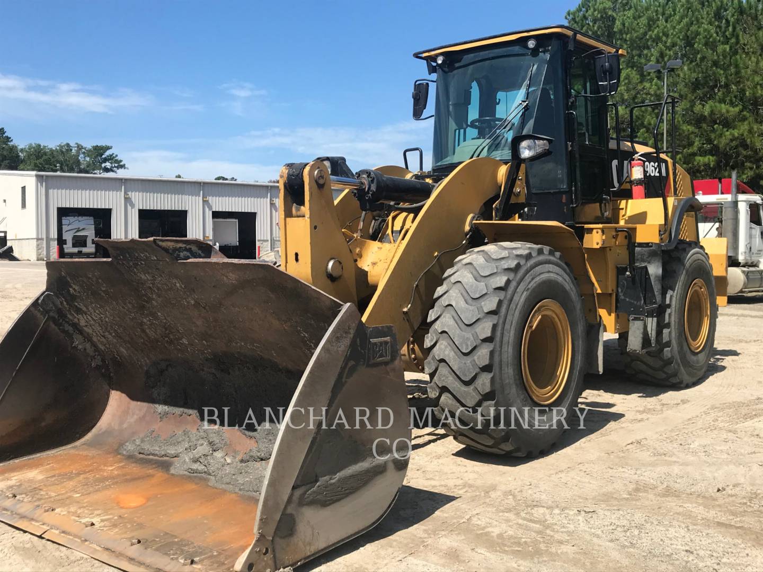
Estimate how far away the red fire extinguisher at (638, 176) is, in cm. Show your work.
Edges: (636, 157), (638, 199)
Actual size ≈ 40.6 cm
Size in the image = sqrt((638 - 636)^2 + (199 - 157)^2) = 42 px
Focal length ≈ 740 px
Depth = focal length * actual size / size in the image = 740 * 40.6 / 42 = 715.3 cm
